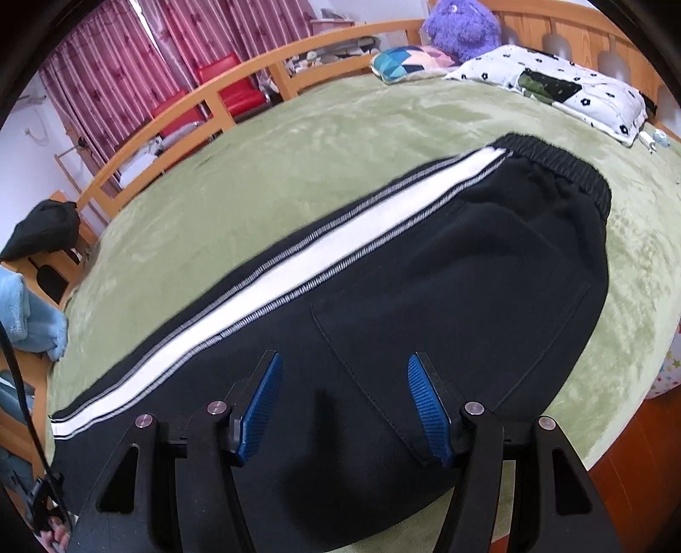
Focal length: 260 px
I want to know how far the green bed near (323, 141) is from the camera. 19.0 in
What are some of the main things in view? A folded pair of trousers, a bed with a wooden frame, pillows, a fluffy purple item, curtains and two gripper jaws are in view.
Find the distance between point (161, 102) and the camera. 54.3 in
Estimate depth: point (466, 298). 6.5 in
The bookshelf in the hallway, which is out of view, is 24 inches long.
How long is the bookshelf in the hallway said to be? The bookshelf in the hallway is said to be 24 inches long.
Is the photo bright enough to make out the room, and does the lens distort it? Yes, the room is lit well enough to see clearly, and the wide-angle lens visibly curves straight edges.
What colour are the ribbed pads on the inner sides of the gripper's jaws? Blue
